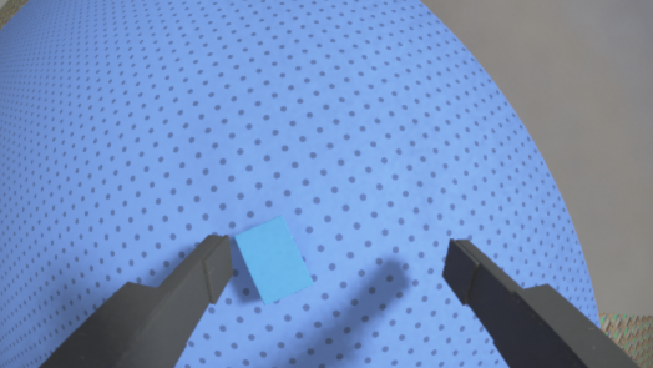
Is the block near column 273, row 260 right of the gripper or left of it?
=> Looks like left.
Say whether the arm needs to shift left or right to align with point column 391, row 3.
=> right
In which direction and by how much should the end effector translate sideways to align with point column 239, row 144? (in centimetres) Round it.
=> Should be 6cm left.
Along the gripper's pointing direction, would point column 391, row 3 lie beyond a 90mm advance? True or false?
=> true
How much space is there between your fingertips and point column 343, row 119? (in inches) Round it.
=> About 4in straight-line.
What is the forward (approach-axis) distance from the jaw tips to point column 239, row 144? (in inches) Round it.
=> 2in more.
